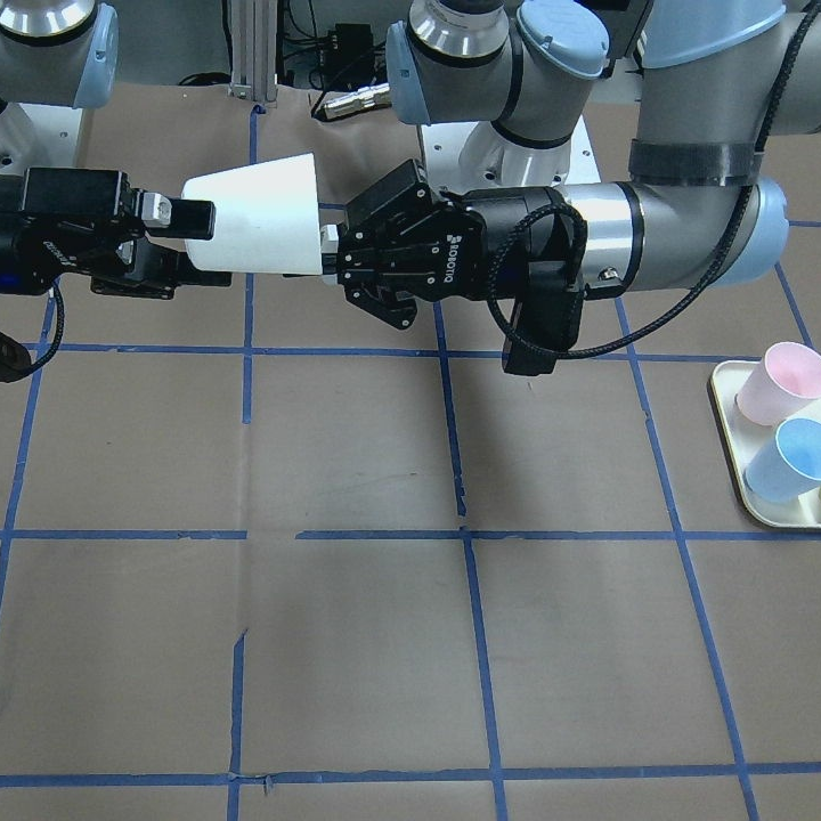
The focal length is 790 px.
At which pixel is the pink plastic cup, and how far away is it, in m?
(789, 375), 0.934 m
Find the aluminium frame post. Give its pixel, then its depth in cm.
(252, 23), 109.2 cm
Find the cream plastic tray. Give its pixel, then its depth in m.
(740, 436), 0.939 m
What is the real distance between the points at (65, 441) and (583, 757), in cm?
62.9
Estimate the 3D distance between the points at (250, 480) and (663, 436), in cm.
48.9
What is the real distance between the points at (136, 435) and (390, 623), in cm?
35.2
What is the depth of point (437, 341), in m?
0.989
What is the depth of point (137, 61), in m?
2.276
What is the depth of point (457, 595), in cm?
82.8
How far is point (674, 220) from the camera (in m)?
0.516
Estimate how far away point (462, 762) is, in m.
0.747
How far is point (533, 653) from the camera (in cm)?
80.3
